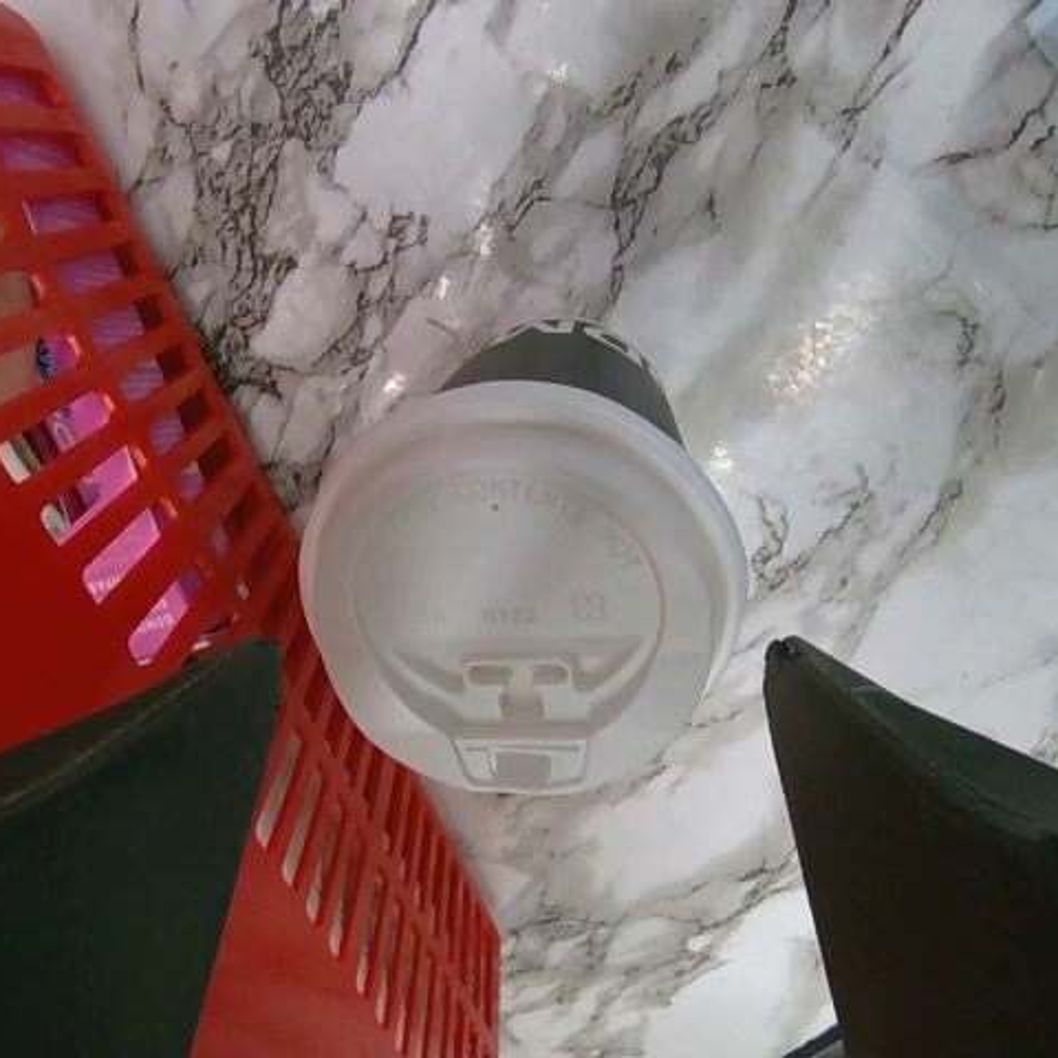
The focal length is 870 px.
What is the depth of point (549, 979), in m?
0.417
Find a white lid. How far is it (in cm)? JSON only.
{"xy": [523, 567], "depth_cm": 15.1}
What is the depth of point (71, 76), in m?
0.233
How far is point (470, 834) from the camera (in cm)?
37.0
